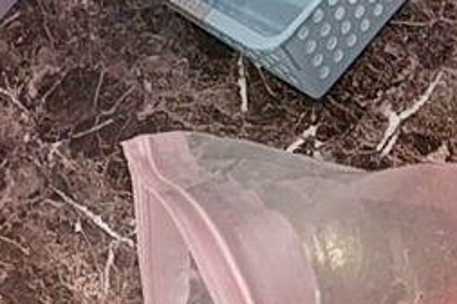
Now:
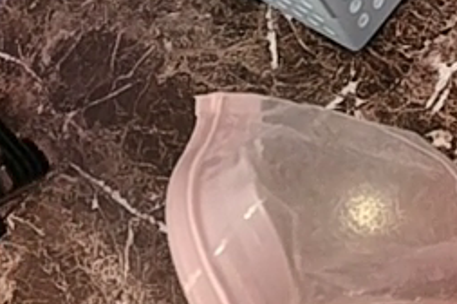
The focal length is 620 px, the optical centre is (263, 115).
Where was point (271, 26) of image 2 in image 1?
[242, 73]
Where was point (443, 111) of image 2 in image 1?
[391, 154]
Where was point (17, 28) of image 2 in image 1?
[4, 60]
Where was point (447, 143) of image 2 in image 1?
[392, 182]
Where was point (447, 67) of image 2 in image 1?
[396, 116]
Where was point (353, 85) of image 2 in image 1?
[313, 129]
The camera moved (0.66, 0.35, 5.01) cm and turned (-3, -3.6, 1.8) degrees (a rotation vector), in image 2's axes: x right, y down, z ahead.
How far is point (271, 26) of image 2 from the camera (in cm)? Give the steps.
Same point in image 1: (242, 73)
Lens distortion: small
With the camera's turn undone = (242, 73) rotated by (3, 3.6, -1.8) degrees = (279, 40)
Disparity in y = 40 - 26 = 14 px
Pixels from centre = 40 - 115 = -75 px
Depth = (focal length × move down - pixels from centre × move ahead) / disparity = (620 × 0.35 - (-75) × 5.01) / 14 = (217 - (-375.75)) / 14 = 592.75 / 14 = 42.3 cm
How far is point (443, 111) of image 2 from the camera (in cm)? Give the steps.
Same point in image 1: (391, 154)
Lens distortion: too large to triangulate
Depth by eye ≈ 33.4 cm
